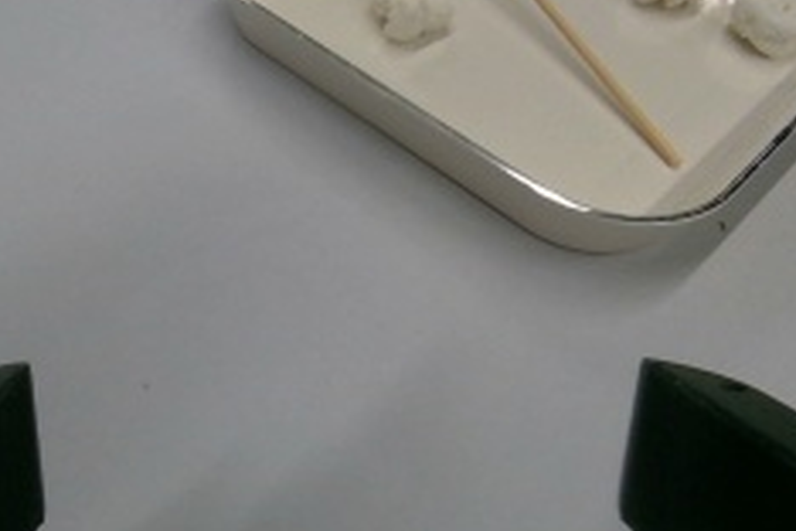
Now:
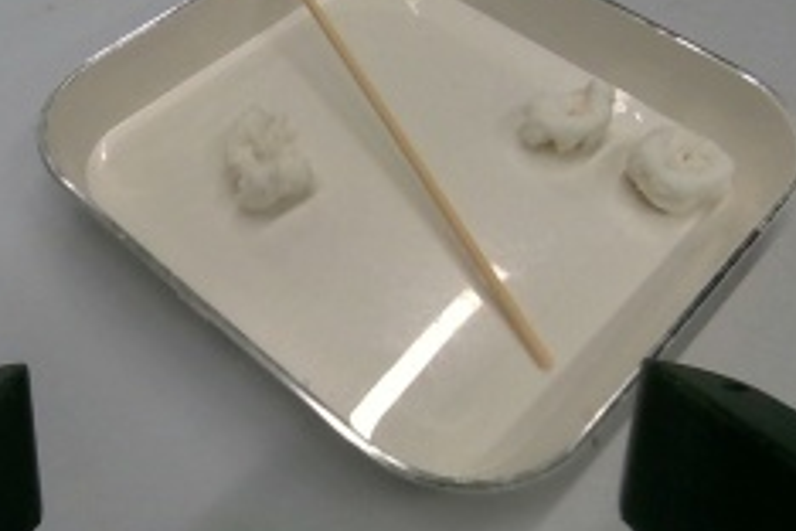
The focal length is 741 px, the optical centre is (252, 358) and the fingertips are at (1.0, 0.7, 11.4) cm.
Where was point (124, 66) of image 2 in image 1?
out of view
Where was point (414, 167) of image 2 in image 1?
[541, 17]
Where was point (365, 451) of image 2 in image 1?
[523, 221]
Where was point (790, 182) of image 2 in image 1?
out of view
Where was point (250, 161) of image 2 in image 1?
out of view
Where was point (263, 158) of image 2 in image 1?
out of view
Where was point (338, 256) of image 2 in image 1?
[480, 80]
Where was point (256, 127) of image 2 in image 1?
out of view
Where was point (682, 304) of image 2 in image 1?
[782, 125]
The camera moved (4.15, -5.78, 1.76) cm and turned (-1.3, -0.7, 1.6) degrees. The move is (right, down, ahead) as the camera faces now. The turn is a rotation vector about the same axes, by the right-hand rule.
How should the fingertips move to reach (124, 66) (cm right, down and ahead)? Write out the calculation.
Match in image 1: out of view, so can't triangulate
Depth by eye ≈ 19.7 cm
Right of the camera = (x - centre x) × depth / focal length = (124 - 252) × 19.7 / 741 = -3.4 cm
Down from the camera = (y - centre y) × depth / focal length = (66 - 358) × 19.7 / 741 = -7.8 cm
Offset = (right, down, depth) - fingertips = (-3.4, -7.8, 19.7) - (1.0, 0.7, 11.4) = (-4.4, -8.5, 8.3) cm
Is that point where the fingertips would close? no
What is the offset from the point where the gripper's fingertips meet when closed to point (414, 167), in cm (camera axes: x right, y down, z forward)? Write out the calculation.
Match in image 1: (541, 17)
Lens distortion: small
Corrected for the turn = (541, 17) rotated by (1.3, 0.7, -1.6) degrees = (545, -14)
Parallax in y = -14 - 167 = -181 px
Pixels from centre = -14 - 358 = -372 px
Depth = (focal length × move down - pixels from centre × move ahead) / parallax = (741 × (-5.78) - (-372) × 1.76) / (-181) = (-4282.98 - (-654.72)) / (-181) = -3628.26 / (-181) = 20.0 cm
Right of the camera = (x - centre x) × depth / focal length = (414 - 252) × 20.0 / 741 = 4.4 cm
Down from the camera = (y - centre y) × depth / focal length = (167 - 358) × 20.0 / 741 = -5.2 cm
Offset = (right, down, depth) - fingertips = (4.4, -5.2, 20.0) - (1.0, 0.7, 11.4) = (3.4, -5.9, 8.6) cm
Is that point where the fingertips would close? no
